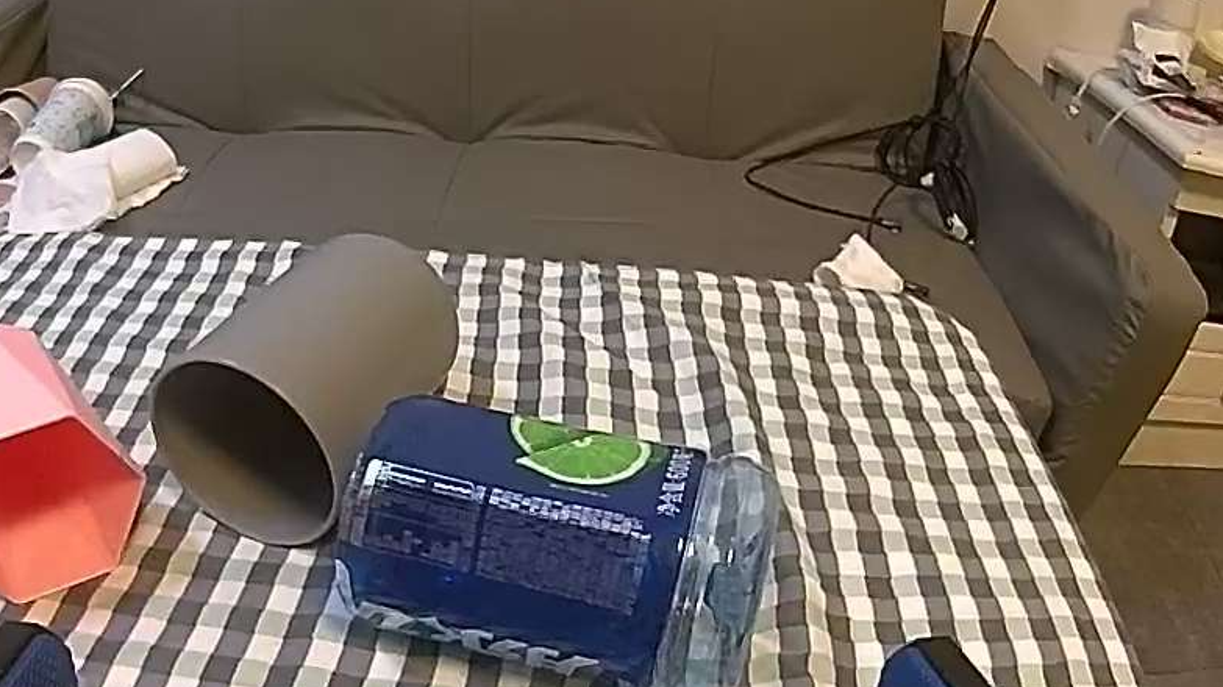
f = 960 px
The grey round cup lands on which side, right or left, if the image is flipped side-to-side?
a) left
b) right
b) right
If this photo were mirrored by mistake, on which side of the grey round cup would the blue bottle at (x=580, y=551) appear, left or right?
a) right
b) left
b) left
